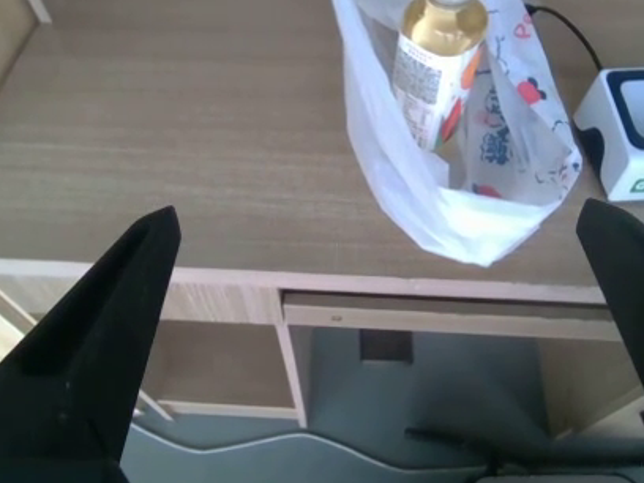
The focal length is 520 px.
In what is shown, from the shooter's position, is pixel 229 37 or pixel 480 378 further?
pixel 480 378

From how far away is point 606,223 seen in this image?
4.51 inches

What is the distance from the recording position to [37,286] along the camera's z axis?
49.7 cm

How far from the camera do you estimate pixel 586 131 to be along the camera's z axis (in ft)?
1.607

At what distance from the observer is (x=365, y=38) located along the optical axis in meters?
0.414

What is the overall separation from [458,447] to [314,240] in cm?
74.5

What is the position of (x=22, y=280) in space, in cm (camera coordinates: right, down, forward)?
(-27.9, 3.6, 48.5)

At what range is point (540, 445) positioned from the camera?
1003mm

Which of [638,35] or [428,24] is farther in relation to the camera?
[638,35]

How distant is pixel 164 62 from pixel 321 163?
0.225 meters

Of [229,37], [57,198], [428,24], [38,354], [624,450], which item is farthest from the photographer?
[624,450]

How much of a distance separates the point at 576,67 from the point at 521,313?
28.7cm

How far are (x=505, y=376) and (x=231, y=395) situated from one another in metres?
0.564

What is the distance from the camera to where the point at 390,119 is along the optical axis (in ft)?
1.248

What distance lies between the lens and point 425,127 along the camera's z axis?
458mm

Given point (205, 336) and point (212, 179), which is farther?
point (205, 336)

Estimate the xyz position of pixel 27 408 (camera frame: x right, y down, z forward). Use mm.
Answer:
(-43, 24, 75)

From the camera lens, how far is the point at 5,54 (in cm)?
56.2

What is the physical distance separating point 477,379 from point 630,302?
1.040 metres

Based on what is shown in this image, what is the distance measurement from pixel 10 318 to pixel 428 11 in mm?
574

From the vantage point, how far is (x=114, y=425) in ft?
0.311

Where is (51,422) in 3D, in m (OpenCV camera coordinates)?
(-0.039, 0.026, 0.076)

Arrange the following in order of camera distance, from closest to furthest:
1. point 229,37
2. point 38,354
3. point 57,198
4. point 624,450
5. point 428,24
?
point 38,354 < point 428,24 < point 57,198 < point 229,37 < point 624,450
